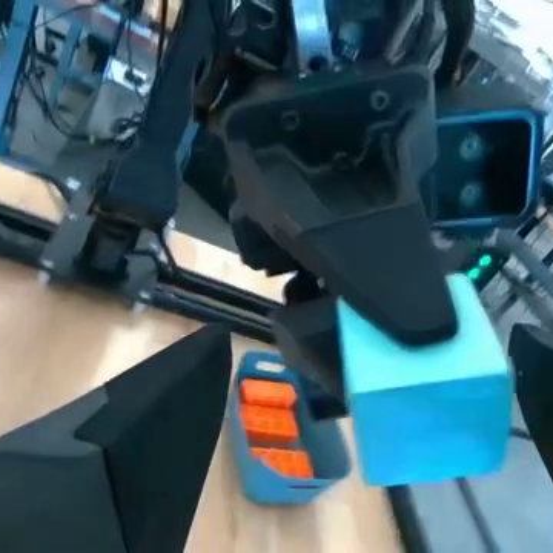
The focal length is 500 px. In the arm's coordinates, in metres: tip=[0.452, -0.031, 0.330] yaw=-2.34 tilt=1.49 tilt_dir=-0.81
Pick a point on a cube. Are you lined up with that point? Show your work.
Cube: pixel (426, 390)
Going straight down, the gripper lands at: (365, 356)
Offset right in the image ≈ 0.009 m
Offset up in the image ≈ -0.014 m
Image right, in the arm's axes = (cos(yaw), sin(yaw)) = (cos(-2.34), sin(-2.34)) = (-0.696, -0.718)
Image up, in the arm's axes = (-sin(yaw), cos(yaw)) = (0.718, -0.696)
Move = offset right · image right + offset up · image up = 0.009 · (-0.696, -0.718) + (-0.014) · (0.718, -0.696) = (-0.016, 0.003) m
New position = tip + move = (0.452, -0.031) + (-0.016, 0.003) = (0.436, -0.028) m
Length of the move = √((-0.016)² + 0.003²) = 0.016 m
Lined up (within 0.02 m)? 0.016 < 0.02, so yes
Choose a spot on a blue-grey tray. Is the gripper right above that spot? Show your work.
Blue-grey tray: pixel (291, 486)
Going straight down, the gripper lands at: (365, 356)
Offset right in the image ≈ 0.120 m (measured in the arm's xy plane; from this camera angle, the point appears left of the landing spot)
Offset up in the image ≈ 0.231 m (measured in the arm's xy plane; from this camera angle, the point appears below the landing spot)
Image right, in the arm's axes = (cos(yaw), sin(yaw)) = (cos(-2.34), sin(-2.34)) = (-0.696, -0.718)
Image up, in the arm's axes = (-sin(yaw), cos(yaw)) = (0.718, -0.696)
Move = offset right · image right + offset up · image up = 0.120 · (-0.696, -0.718) + 0.231 · (0.718, -0.696) = (0.082, -0.247) m
New position = tip + move = (0.452, -0.031) + (0.082, -0.247) = (0.534, -0.278) m
Length of the move = √(0.082² + (-0.247)²) = 0.260 m
Lined up (within 0.02 m)? 0.260 ≥ 0.02, so no
